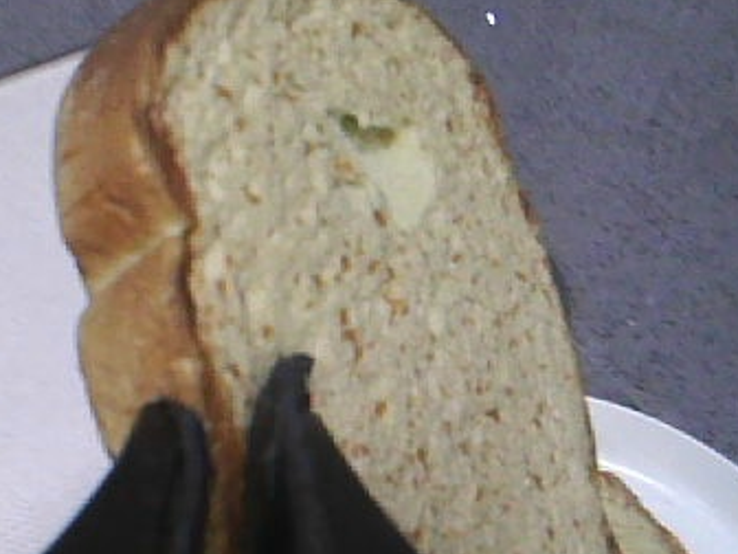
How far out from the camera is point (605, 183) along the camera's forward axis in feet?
1.60

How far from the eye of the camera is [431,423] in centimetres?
14.2

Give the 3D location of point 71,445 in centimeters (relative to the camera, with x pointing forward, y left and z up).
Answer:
(36.2, 10.2, -5.8)

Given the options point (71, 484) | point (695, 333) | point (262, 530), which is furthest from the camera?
point (695, 333)

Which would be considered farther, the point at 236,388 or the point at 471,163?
the point at 471,163

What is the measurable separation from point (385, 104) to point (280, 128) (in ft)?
0.08

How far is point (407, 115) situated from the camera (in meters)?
0.15

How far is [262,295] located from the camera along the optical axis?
120 millimetres

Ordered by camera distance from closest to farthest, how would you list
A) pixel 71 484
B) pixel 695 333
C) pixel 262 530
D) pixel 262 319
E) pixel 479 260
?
pixel 262 530
pixel 262 319
pixel 479 260
pixel 71 484
pixel 695 333

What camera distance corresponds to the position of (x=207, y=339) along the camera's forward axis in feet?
0.36

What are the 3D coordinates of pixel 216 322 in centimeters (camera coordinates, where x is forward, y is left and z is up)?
(11.3, 1.6, -0.5)

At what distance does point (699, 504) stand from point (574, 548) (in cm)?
22.7

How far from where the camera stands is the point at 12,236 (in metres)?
0.42

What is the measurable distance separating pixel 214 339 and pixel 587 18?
49.1 centimetres

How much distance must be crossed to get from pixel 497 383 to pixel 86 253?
0.213ft

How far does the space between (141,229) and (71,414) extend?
0.27 meters

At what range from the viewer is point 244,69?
0.13 metres

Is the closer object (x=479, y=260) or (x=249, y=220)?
(x=249, y=220)

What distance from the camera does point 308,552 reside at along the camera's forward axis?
8.2 centimetres

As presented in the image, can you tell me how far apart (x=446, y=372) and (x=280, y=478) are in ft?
0.18

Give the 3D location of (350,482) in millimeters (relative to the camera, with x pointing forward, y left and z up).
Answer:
(96, 2, -18)

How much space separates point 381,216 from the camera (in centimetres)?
14.2

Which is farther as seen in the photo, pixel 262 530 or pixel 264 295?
pixel 264 295
